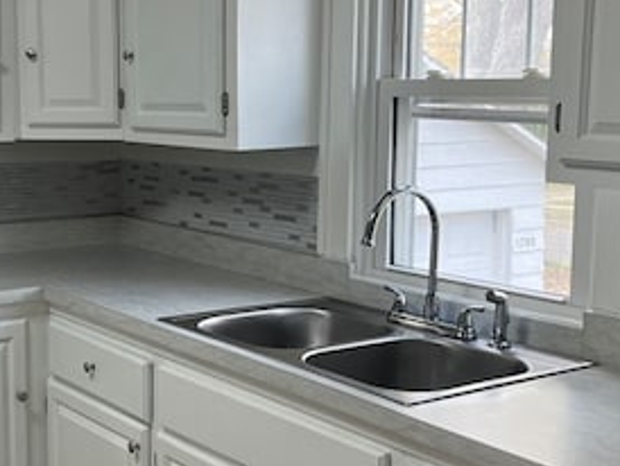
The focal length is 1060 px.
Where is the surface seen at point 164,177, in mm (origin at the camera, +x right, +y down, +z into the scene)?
(-483, -184, 3496)

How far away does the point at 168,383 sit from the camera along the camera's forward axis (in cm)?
243

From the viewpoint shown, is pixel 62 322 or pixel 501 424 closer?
pixel 501 424

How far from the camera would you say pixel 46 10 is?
3.04m

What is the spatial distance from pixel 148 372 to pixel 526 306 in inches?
34.2

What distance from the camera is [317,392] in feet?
6.63

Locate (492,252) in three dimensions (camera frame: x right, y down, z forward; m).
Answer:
(0.42, 0.05, 2.61)

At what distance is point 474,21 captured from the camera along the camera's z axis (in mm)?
2606

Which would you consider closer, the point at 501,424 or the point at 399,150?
the point at 501,424

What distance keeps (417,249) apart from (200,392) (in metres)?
0.75

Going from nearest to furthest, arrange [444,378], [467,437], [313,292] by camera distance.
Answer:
1. [467,437]
2. [444,378]
3. [313,292]

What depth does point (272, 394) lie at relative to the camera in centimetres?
216

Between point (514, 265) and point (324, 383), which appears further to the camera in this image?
point (514, 265)

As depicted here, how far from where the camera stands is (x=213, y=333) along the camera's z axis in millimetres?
2491

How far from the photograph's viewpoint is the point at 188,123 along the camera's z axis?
2.83 metres

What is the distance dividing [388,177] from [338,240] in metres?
0.21

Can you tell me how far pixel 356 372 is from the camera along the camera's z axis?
240cm

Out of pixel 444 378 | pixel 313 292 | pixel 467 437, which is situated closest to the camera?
pixel 467 437

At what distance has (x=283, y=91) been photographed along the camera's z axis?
109 inches

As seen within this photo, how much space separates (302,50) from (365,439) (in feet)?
3.93

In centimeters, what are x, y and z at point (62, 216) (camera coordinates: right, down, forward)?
(-84, -6, 356)

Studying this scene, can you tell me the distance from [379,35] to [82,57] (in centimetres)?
89

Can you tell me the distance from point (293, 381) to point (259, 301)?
706 mm
